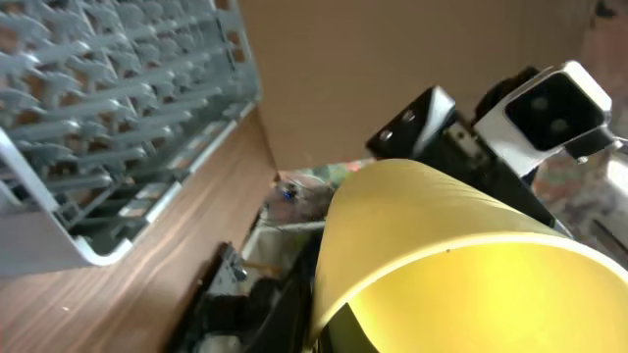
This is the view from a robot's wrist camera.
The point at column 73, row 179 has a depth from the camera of 32 cm.
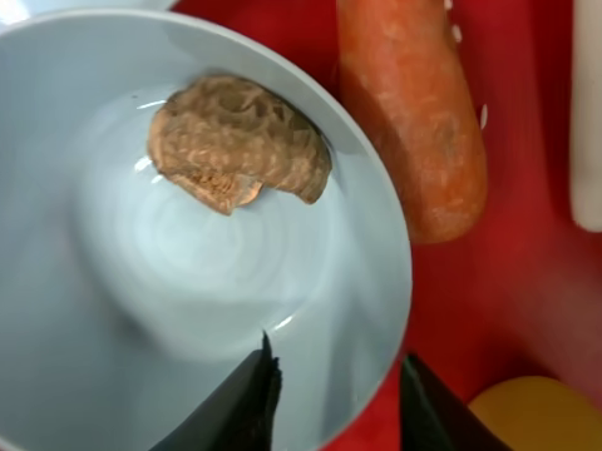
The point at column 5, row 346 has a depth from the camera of 12 cm.
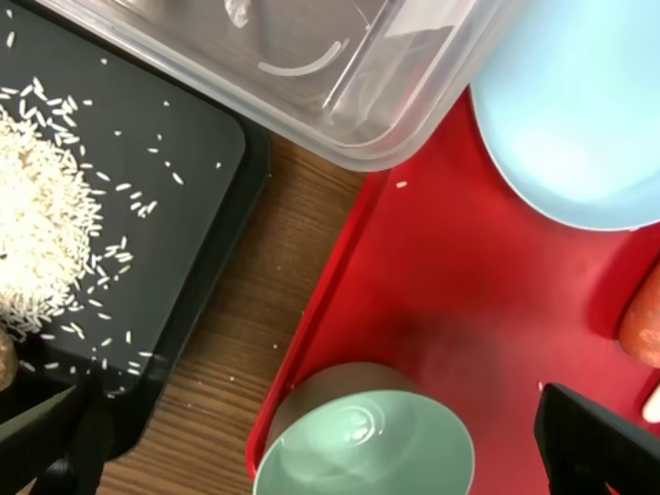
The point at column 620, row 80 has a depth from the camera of 23 cm.
